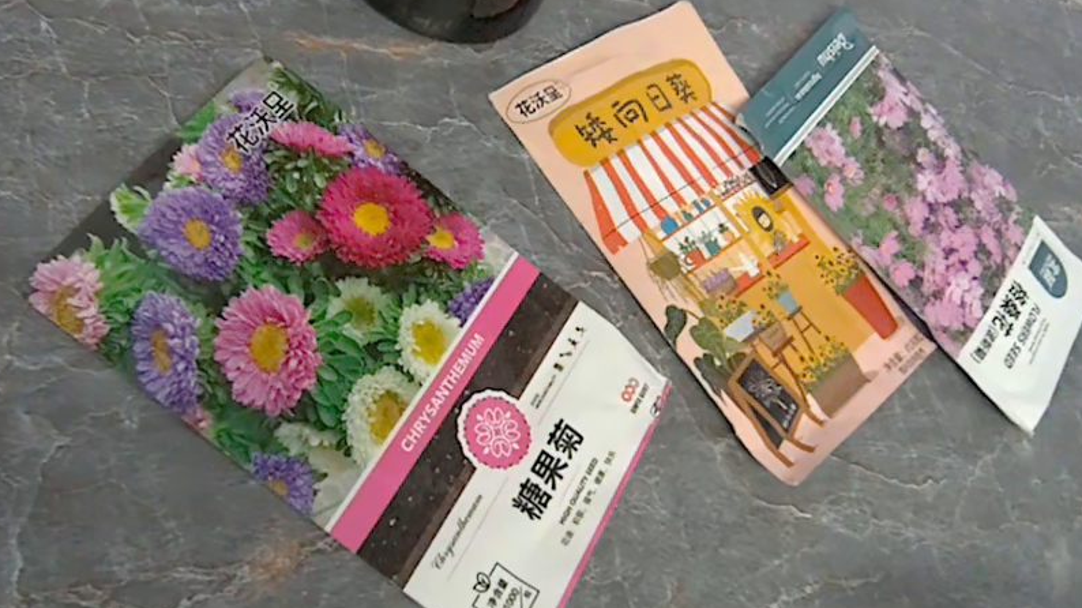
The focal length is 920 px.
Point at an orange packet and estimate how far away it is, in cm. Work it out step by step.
Position in the image: (781, 325)
Opposite edges: (585, 46), (862, 422)
Size in pixels = sqrt((862 - 585)^2 + (422 - 46)^2) = 467 px
Real size ≈ 17.3 cm
Depth = focal length * real size / size in pixels = 920 * 17.3 / 467 = 34.1 cm
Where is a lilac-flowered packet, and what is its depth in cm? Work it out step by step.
Position in the image: (936, 222)
Opposite edges: (786, 66), (1064, 356)
Size in pixels = sqrt((1064 - 786)^2 + (356 - 66)^2) = 402 px
Real size ≈ 17.0 cm
Depth = focal length * real size / size in pixels = 920 * 17.0 / 402 = 38.9 cm
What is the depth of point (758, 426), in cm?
32.5
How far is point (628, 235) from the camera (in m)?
0.34
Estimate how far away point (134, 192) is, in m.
0.27
